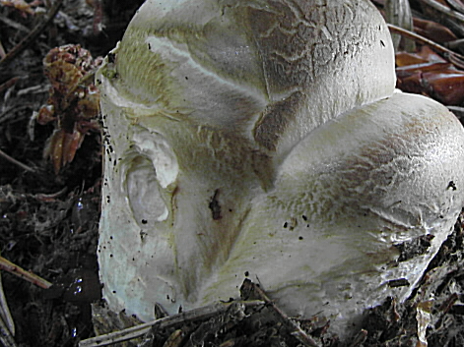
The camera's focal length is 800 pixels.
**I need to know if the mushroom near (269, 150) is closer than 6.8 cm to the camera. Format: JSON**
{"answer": false}

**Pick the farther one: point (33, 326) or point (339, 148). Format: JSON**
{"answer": "point (33, 326)"}

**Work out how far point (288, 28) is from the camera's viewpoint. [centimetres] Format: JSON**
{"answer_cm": 16.6}

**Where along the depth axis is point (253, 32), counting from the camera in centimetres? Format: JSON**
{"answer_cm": 16.4}

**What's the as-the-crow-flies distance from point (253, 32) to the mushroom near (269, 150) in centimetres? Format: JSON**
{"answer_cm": 2.4}

